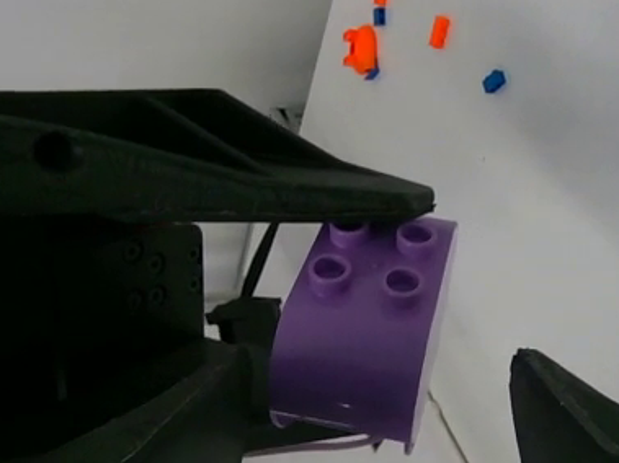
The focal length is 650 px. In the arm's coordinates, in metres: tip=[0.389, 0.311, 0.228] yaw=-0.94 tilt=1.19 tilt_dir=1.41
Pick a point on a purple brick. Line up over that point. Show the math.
Purple brick: pixel (353, 351)
Going straight down, the gripper lands at: (380, 358)
Offset right in the image ≈ 0.013 m (measured parallel to the ground, though from here the point appears left of the landing spot)
Offset up in the image ≈ 0.007 m
Image right, in the arm's axes = (cos(yaw), sin(yaw)) = (cos(-0.94), sin(-0.94)) = (0.590, -0.808)
Image up, in the arm's axes = (-sin(yaw), cos(yaw)) = (0.808, 0.590)
Move = offset right × image right + offset up × image up = 0.013 × (0.590, -0.808) + 0.007 × (0.808, 0.590) = (0.013, -0.006) m
Goal = tip + move = (0.389, 0.311) + (0.013, -0.006) = (0.402, 0.305) m
Length of the move = √(0.013² + (-0.006)²) = 0.014 m
Lined up before moving (within 0.02 m)? 0.014 < 0.02, so yes
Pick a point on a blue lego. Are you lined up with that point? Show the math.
Blue lego: pixel (495, 82)
Going straight down, the gripper lands at: (380, 358)
Offset right in the image ≈ -0.243 m (measured parallel to the ground, though from here the point appears right of the landing spot)
Offset up in the image ≈ 0.110 m
Image right, in the arm's axes = (cos(yaw), sin(yaw)) = (cos(-0.94), sin(-0.94)) = (0.590, -0.808)
Image up, in the arm's axes = (-sin(yaw), cos(yaw)) = (0.808, 0.590)
Move = offset right × image right + offset up × image up = -0.243 × (0.590, -0.808) + 0.110 × (0.808, 0.590) = (-0.054, 0.261) m
Goal = tip + move = (0.389, 0.311) + (-0.054, 0.261) = (0.335, 0.572) m
Length of the move = √((-0.054)² + 0.261²) = 0.267 m
Lined up (within 0.02 m)? 0.267 ≥ 0.02, so no
